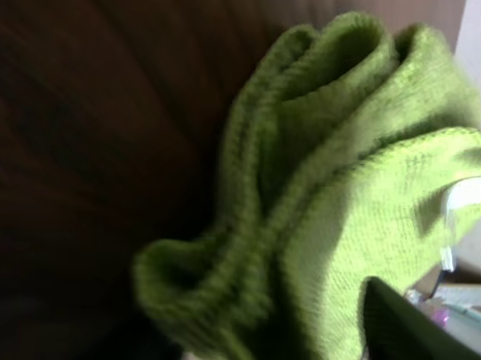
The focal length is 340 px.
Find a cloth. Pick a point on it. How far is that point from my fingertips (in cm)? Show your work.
Where the fingertips would meet: pixel (264, 293), depth ~ 9.5 cm
Cloth: pixel (353, 136), depth ~ 7.8 cm
Forward = object depth - fingertip depth = 7.8 - 9.5 = -1.7 cm
Right of the fingertips ~ 2.1 cm
Down from the fingertips ~ -4.3 cm
Total distance = sqrt(forward**2 + right**2 + down**2) = sqrt((-1.7)**2 + 2.1**2 + (-4.3)**2) = 5.1 cm
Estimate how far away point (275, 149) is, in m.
0.086
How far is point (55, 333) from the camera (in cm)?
6.6
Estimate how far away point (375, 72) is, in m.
0.082
